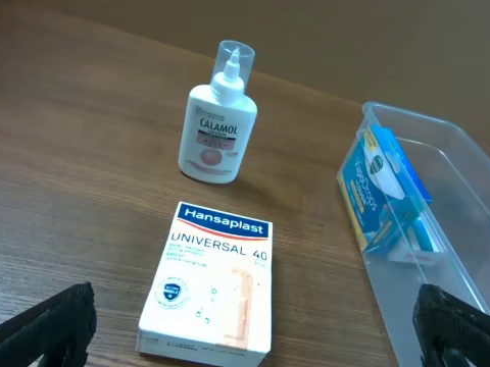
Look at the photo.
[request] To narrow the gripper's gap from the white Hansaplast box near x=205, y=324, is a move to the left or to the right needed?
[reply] Left
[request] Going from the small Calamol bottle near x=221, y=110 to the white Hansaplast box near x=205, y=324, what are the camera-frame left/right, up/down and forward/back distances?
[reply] 0.0 cm left; 15.0 cm down; 8.4 cm back
